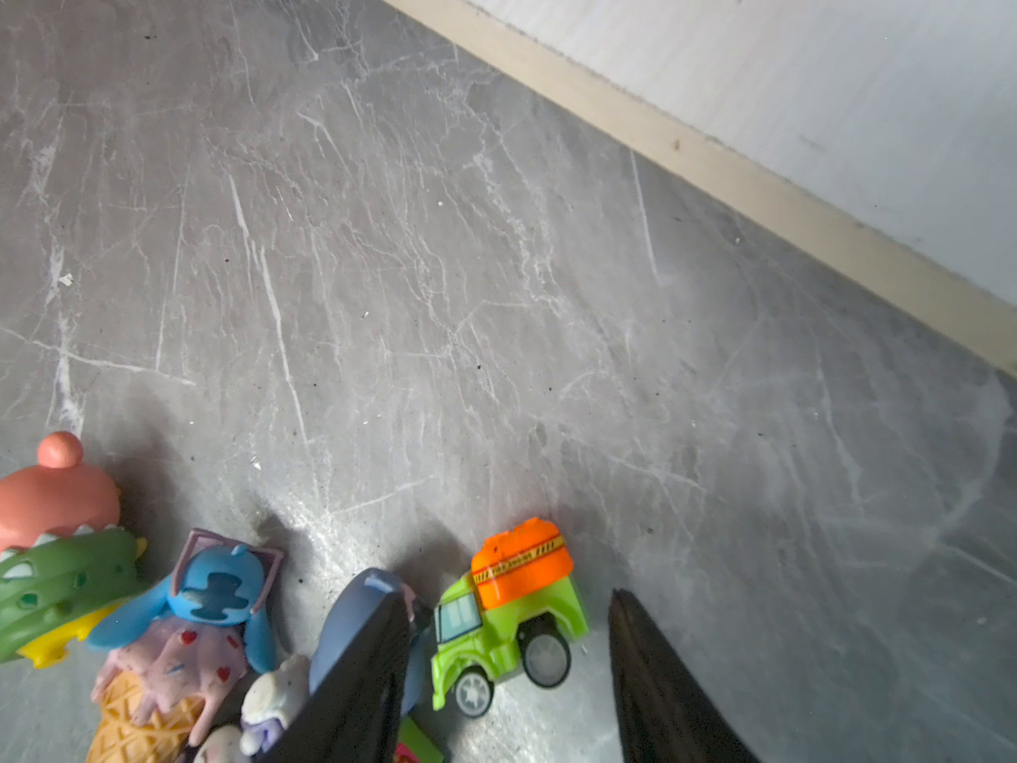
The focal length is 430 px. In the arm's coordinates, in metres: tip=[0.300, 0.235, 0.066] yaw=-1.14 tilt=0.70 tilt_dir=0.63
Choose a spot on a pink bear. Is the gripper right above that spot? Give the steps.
Pink bear: pixel (53, 496)
Where the gripper would land: (519, 581)
Offset right in the image: about -0.160 m
Offset up in the image: about 0.022 m
Image right, in the arm's axes = (cos(yaw), sin(yaw)) = (cos(-1.14), sin(-1.14)) = (0.418, -0.909)
Image up, in the arm's axes = (-sin(yaw), cos(yaw)) = (0.909, 0.418)
Move = offset right * image right + offset up * image up = -0.160 * (0.418, -0.909) + 0.022 * (0.909, 0.418) = (-0.047, 0.155) m
Goal = tip + move = (0.300, 0.235) + (-0.047, 0.155) = (0.253, 0.390) m
Length of the move = sqrt((-0.047)^2 + 0.155^2) = 0.162 m
Lined up (within 0.02 m)? 0.162 >= 0.02, so no
